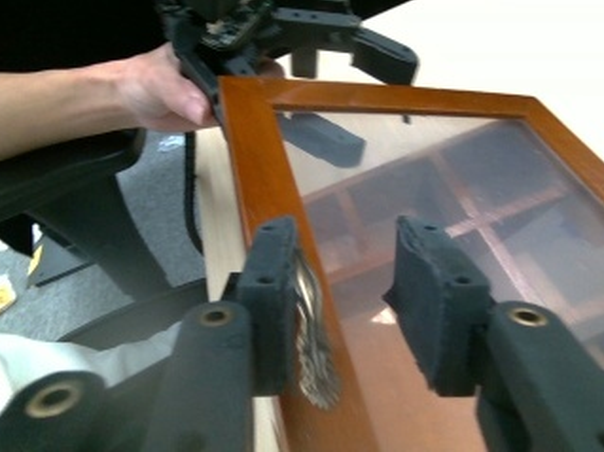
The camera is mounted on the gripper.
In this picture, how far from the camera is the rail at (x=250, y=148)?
Around 188mm
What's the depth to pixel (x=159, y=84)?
Around 257mm
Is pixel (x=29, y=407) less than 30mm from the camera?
No
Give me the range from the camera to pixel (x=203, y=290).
Around 494mm
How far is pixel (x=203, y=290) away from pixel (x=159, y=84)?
Around 291mm
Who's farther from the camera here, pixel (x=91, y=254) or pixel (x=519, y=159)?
Pixel (x=91, y=254)
